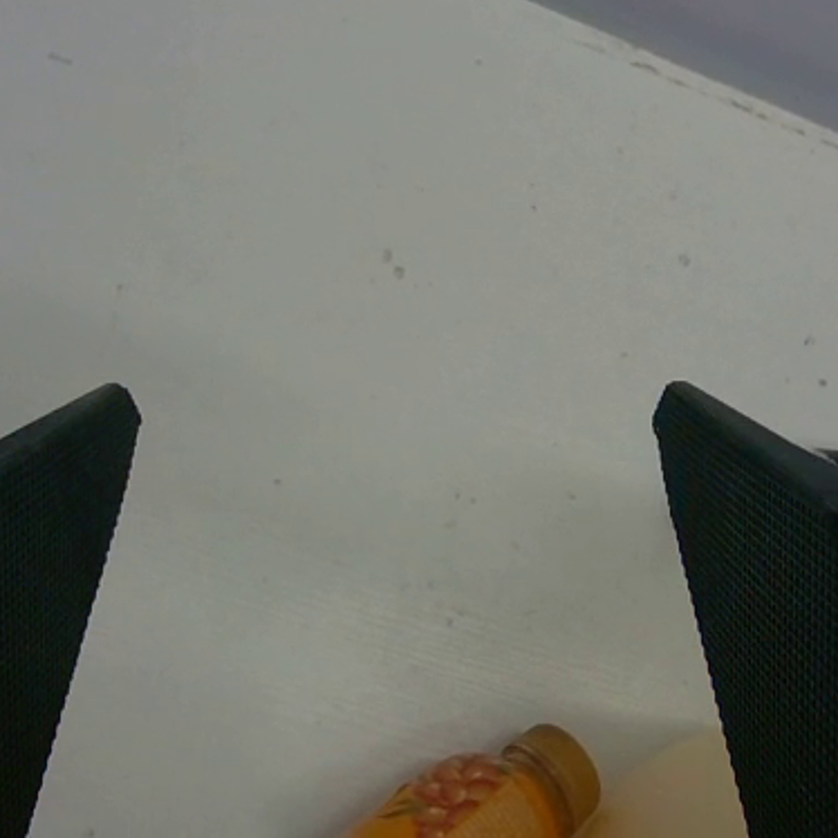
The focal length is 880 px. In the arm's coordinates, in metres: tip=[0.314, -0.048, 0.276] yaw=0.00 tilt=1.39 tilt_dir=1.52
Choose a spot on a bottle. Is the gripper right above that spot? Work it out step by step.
Bottle: at (532, 792)
Going straight down, the gripper lands at: (251, 676)
Gap right in the picture ≈ 0.104 m
Gap up in the picture ≈ -0.045 m
Picture right, in the arm's axes = (cos(yaw), sin(yaw)) = (cos(0.00), sin(0.00)) = (1.000, 0.000)
Picture up, in the arm's axes = (-sin(yaw), cos(yaw)) = (0.000, 1.000)
Move = gap right * picture right + gap up * picture up = 0.104 * (1.000, 0.000) + (-0.045) * (0.000, 1.000) = (0.104, -0.045) m
Target = tip + move = (0.314, -0.048) + (0.104, -0.045) = (0.418, -0.093) m
Length of the move = sqrt(0.104^2 + (-0.045)^2) = 0.113 m
Lined up (within 0.02 m)? 0.113 >= 0.02, so no
